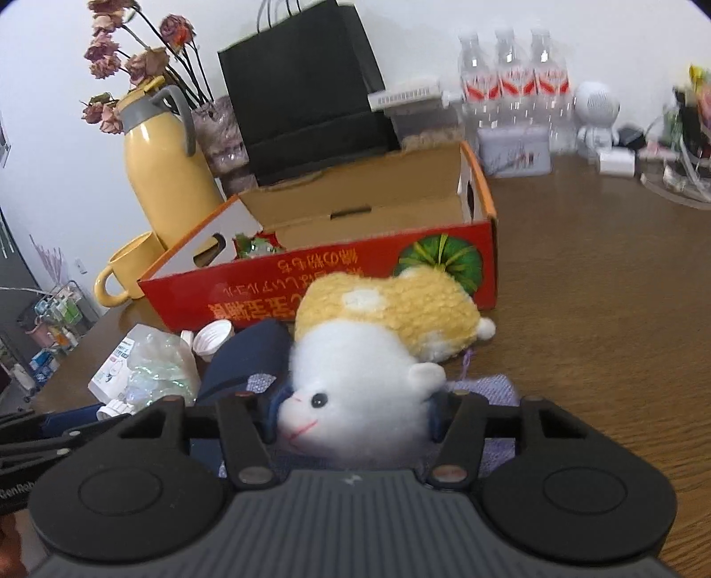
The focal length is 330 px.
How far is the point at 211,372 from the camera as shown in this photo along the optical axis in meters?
0.200

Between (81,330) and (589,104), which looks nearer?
(589,104)

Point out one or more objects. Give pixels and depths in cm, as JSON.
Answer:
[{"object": "brown wooden counter", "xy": [600, 311], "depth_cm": 18.3}, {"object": "yellow-and-white plush toy", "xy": [377, 338], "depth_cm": 12.8}, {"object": "purple knitted cloth", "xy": [489, 384], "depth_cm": 16.0}]

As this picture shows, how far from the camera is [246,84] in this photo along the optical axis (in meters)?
0.463

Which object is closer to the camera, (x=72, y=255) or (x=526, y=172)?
(x=526, y=172)

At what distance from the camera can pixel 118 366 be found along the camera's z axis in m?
0.222

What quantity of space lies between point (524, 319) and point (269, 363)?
0.167 meters

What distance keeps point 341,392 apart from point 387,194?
1.142 ft

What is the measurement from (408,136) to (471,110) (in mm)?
123

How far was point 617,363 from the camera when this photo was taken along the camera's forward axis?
14.8 centimetres

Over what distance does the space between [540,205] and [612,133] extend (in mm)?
287

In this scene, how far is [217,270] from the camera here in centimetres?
24.4

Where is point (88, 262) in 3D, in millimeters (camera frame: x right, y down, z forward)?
(-1231, -159, 1164)

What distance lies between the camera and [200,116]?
0.498 metres

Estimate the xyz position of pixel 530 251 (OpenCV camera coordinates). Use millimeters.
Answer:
(156, -40, 262)

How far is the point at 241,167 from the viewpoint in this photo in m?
0.571

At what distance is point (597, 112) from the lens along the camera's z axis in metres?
0.355
